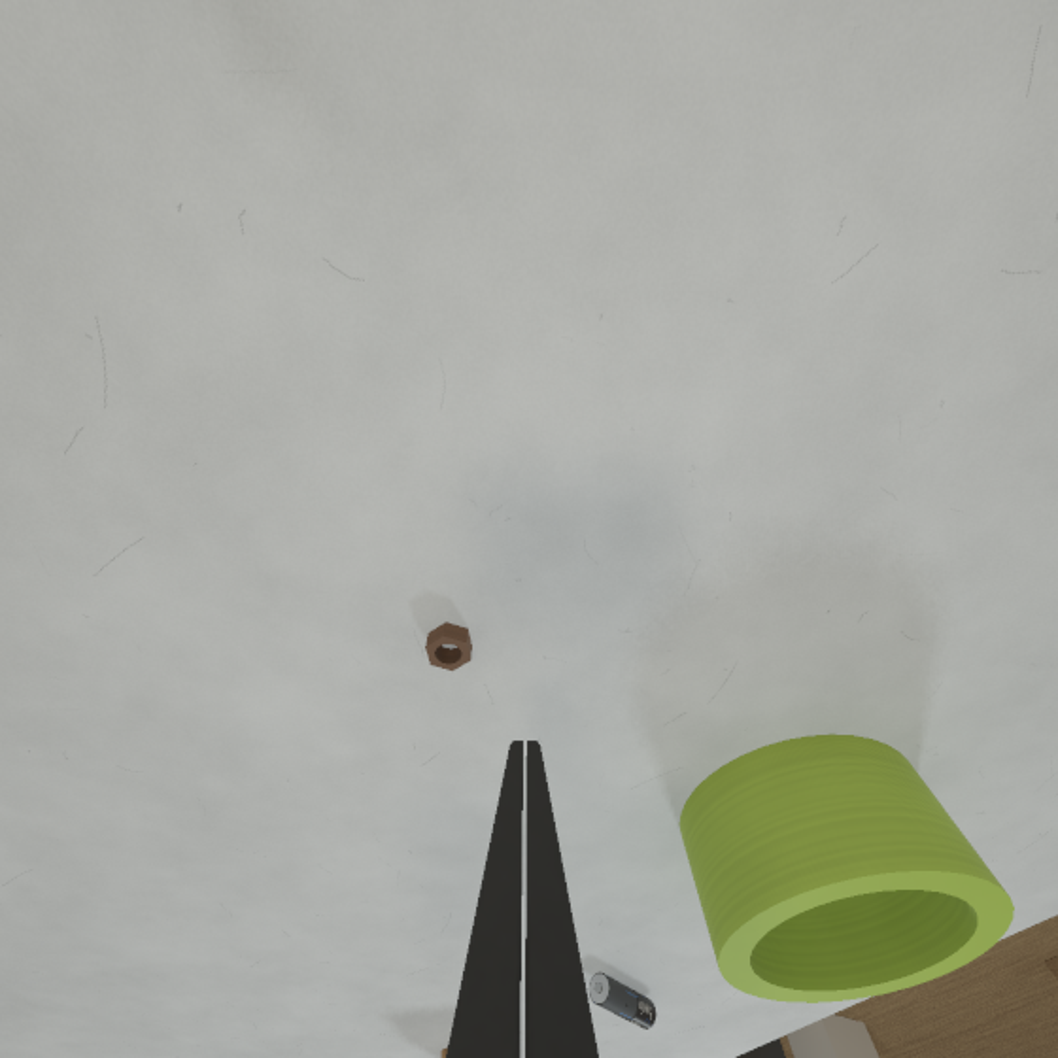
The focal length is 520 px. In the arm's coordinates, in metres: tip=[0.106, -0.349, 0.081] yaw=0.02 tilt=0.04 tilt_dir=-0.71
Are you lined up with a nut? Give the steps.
Nut: pixel (448, 654)
Going straight down, the gripper lands at: (520, 577)
Offset right in the picture ≈ -0.023 m
Offset up in the picture ≈ -0.028 m
Picture right, in the arm's axes = (cos(yaw), sin(yaw)) = (cos(0.02), sin(0.02)) = (1.000, 0.020)
Picture up, in the arm's axes = (-sin(yaw), cos(yaw)) = (-0.020, 1.000)
Move = offset right × picture right + offset up × picture up = -0.023 × (1.000, 0.020) + (-0.028) × (-0.020, 1.000) = (-0.022, -0.028) m
New position = tip + move = (0.106, -0.349) + (-0.022, -0.028) = (0.084, -0.377) m
Length of the move = √((-0.022)² + (-0.028)²) = 0.036 m
Lined up (within 0.02 m)? 0.036 ≥ 0.02, so no
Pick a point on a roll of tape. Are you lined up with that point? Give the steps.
Roll of tape: pixel (826, 847)
Going straight down, the gripper lands at: (520, 577)
Offset right in the picture ≈ 0.096 m
Offset up in the picture ≈ -0.079 m
Picture right, in the arm's axes = (cos(yaw), sin(yaw)) = (cos(0.02), sin(0.02)) = (1.000, 0.020)
Picture up, in the arm's axes = (-sin(yaw), cos(yaw)) = (-0.020, 1.000)
Move = offset right × picture right + offset up × picture up = 0.096 × (1.000, 0.020) + (-0.079) × (-0.020, 1.000) = (0.098, -0.077) m
New position = tip + move = (0.106, -0.349) + (0.098, -0.077) = (0.204, -0.426) m
Length of the move = √(0.098² + (-0.077)²) = 0.125 m
Lined up (within 0.02 m)? 0.125 ≥ 0.02, so no
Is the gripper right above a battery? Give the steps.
Battery: pixel (622, 1000)
Going straight down, the gripper lands at: (520, 577)
Offset right in the picture ≈ 0.057 m
Offset up in the picture ≈ -0.283 m
Picture right, in the arm's axes = (cos(yaw), sin(yaw)) = (cos(0.02), sin(0.02)) = (1.000, 0.020)
Picture up, in the arm's axes = (-sin(yaw), cos(yaw)) = (-0.020, 1.000)
Move = offset right × picture right + offset up × picture up = 0.057 × (1.000, 0.020) + (-0.283) × (-0.020, 1.000) = (0.063, -0.282) m
New position = tip + move = (0.106, -0.349) + (0.063, -0.282) = (0.169, -0.631) m
Length of the move = √(0.063² + (-0.282)²) = 0.289 m
Lined up (within 0.02 m)? 0.289 ≥ 0.02, so no
